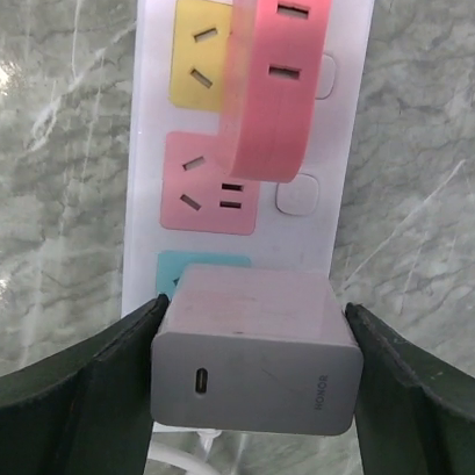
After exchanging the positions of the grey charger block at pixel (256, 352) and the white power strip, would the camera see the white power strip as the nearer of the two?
yes

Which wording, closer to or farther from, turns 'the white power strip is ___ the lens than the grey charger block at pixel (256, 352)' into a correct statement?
farther from

